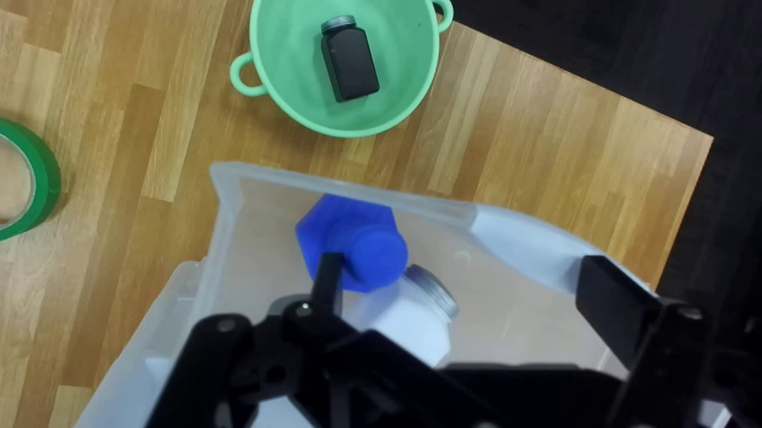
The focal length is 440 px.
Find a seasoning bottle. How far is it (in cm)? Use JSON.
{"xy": [411, 324], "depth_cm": 18.0}
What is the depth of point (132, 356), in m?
0.198
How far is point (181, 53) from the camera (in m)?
0.377
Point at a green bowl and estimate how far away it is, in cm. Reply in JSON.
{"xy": [408, 59], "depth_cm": 41.0}
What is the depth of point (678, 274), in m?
1.627
